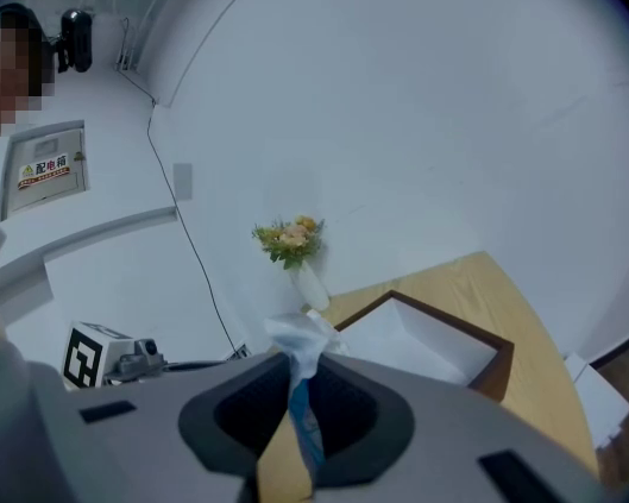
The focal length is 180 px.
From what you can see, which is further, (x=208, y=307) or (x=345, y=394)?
(x=208, y=307)

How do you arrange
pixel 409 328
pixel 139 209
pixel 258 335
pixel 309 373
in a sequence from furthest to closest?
pixel 258 335
pixel 139 209
pixel 409 328
pixel 309 373

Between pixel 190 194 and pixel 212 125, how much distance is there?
0.378 meters

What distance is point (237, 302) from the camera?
0.892 m

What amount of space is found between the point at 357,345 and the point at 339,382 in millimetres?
228

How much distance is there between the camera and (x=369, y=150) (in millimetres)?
438

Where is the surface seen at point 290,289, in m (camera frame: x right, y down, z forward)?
(-0.093, 0.151, 0.697)

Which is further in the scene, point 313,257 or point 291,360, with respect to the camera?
point 313,257

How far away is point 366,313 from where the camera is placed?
0.899 feet

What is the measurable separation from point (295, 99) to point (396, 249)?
541mm

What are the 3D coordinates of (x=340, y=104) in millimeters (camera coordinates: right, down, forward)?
(80, -405, 423)

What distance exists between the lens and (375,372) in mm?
70

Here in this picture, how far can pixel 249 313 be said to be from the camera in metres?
0.875

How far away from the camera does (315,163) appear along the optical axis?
20.12 inches

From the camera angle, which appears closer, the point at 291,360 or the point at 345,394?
the point at 345,394

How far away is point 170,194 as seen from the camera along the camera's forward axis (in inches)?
28.92

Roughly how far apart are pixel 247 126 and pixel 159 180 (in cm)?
57.3

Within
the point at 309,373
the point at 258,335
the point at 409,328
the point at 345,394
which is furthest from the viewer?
the point at 258,335

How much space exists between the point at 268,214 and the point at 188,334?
2.159ft

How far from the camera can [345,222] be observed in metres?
0.530

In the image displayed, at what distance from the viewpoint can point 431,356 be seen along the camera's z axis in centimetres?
22.0

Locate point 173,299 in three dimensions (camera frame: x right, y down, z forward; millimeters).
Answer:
(-643, 212, 656)

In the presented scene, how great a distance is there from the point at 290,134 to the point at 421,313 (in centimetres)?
57.8
